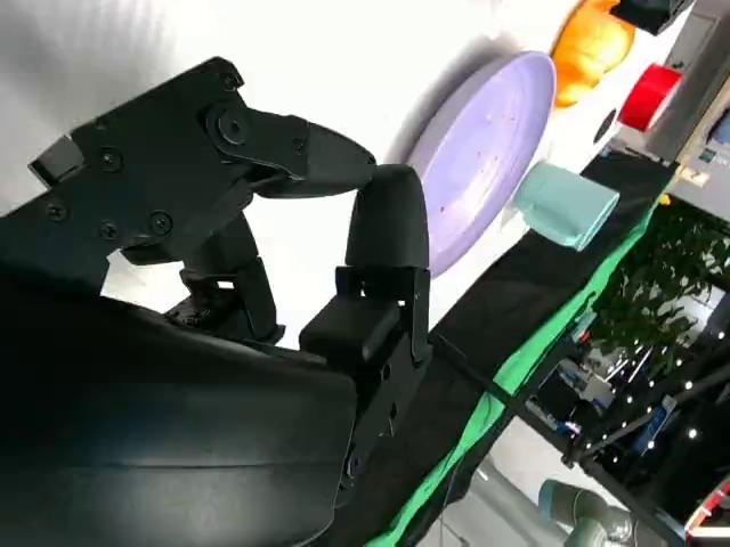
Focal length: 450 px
<question>From the camera, how far is pixel (632,317)?</question>
<answer>3968 mm.</answer>
<question>At which pixel can you see a plate, and how far away, in millimetres?</question>
<answer>(479,160), 380 mm</answer>
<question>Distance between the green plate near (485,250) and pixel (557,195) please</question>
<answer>I can't tell, because I don't see any green plate.</answer>
<question>Point to any cup.</question>
<answer>(565,204)</answer>
<question>Give me the depth of pixel (556,457).</question>
<answer>Roughly 1510 mm from the viewpoint.</answer>
